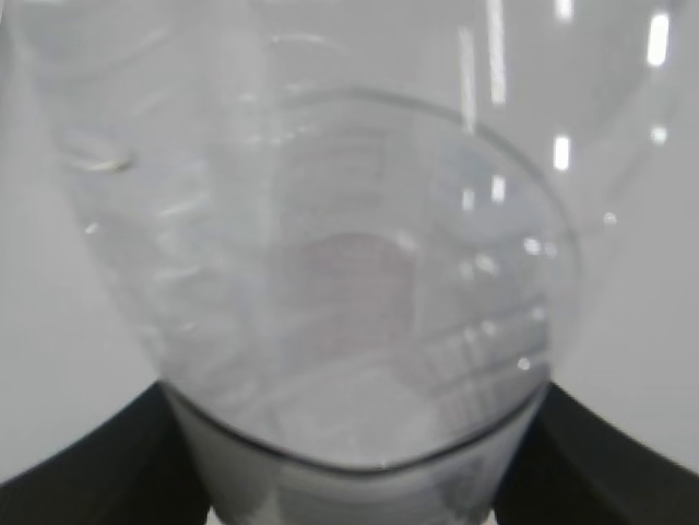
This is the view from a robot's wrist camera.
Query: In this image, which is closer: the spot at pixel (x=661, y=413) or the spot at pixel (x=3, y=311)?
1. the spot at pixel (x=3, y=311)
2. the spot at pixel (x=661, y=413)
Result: 2.
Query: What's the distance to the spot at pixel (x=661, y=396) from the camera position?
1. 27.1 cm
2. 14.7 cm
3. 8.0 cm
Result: 1.
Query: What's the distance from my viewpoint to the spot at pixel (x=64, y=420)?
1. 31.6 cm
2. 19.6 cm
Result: 1.
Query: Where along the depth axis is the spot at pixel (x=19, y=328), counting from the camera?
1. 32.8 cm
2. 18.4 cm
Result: 1.
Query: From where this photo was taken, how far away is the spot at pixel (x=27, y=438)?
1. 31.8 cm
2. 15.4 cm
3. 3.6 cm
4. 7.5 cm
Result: 1.
